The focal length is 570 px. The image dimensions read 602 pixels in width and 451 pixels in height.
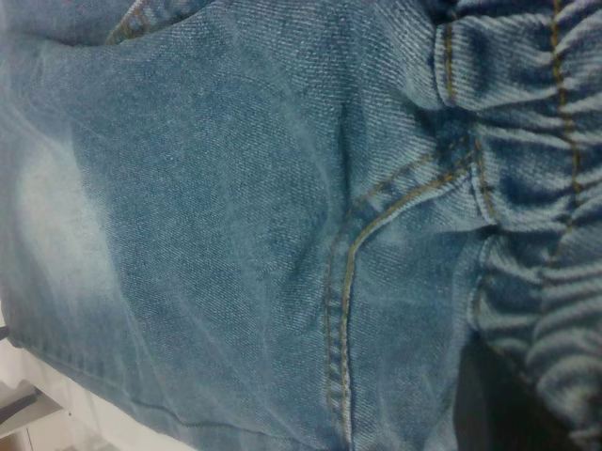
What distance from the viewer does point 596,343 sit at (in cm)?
11.2

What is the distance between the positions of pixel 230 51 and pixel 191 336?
0.405 feet

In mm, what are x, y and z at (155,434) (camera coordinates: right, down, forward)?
(-73, 107, 302)

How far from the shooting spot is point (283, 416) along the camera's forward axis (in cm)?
20.8

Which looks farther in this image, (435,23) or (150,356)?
(150,356)

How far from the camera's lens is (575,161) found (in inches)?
4.28

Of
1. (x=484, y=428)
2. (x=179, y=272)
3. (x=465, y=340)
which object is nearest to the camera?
(x=484, y=428)

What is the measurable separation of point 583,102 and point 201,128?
0.133 meters

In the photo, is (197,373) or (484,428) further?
(197,373)

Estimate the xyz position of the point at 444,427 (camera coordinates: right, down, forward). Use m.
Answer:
(0.039, 0.052, 0.152)

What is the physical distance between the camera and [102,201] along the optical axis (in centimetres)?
27.2

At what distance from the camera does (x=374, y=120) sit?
0.140 meters

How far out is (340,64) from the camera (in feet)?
0.467

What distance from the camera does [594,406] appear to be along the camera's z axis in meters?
0.103

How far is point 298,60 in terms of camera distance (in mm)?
152

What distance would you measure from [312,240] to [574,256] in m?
0.081

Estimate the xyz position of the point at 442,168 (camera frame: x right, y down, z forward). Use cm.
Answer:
(3.3, -1.4, 12.9)

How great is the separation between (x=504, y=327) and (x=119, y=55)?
171mm

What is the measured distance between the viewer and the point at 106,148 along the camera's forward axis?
0.834ft

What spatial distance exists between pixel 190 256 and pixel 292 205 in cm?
6.9

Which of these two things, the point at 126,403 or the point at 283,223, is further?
the point at 126,403

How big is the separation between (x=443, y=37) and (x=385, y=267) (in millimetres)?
62

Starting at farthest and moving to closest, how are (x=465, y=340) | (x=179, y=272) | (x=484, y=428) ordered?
(x=179, y=272)
(x=465, y=340)
(x=484, y=428)
